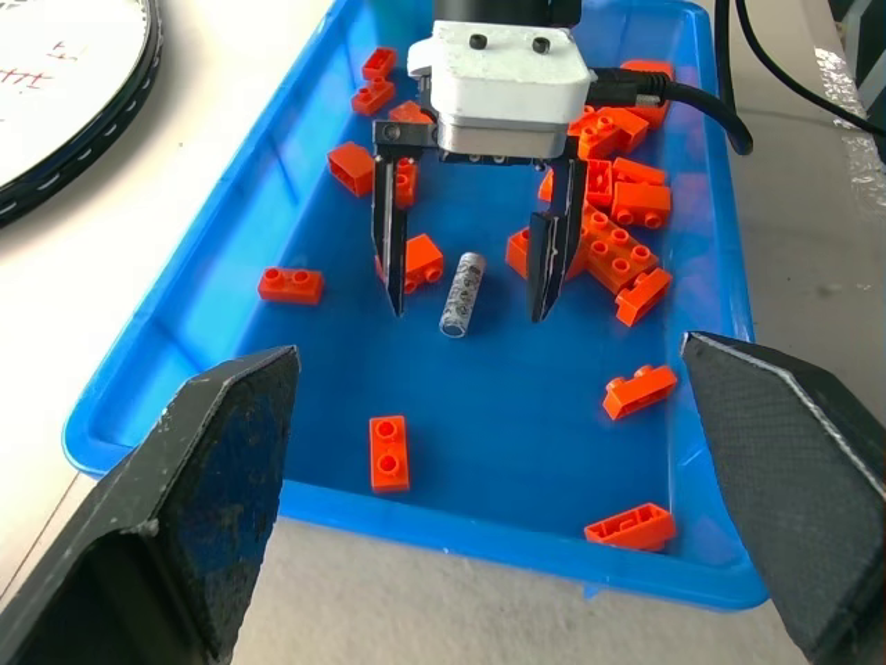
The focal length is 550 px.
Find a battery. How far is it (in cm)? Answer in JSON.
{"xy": [460, 294], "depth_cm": 25.5}
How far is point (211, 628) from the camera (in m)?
0.064
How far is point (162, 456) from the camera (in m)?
0.061
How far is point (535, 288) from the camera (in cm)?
24.1
